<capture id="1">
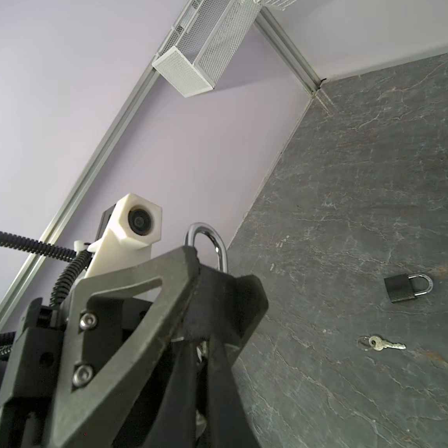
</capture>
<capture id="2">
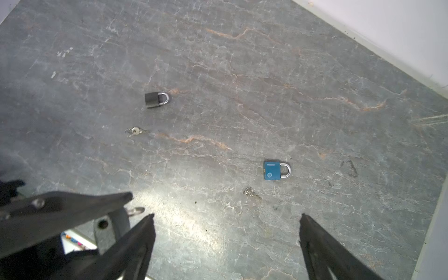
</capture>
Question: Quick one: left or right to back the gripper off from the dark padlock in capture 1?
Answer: left

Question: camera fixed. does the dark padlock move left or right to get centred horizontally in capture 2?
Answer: right

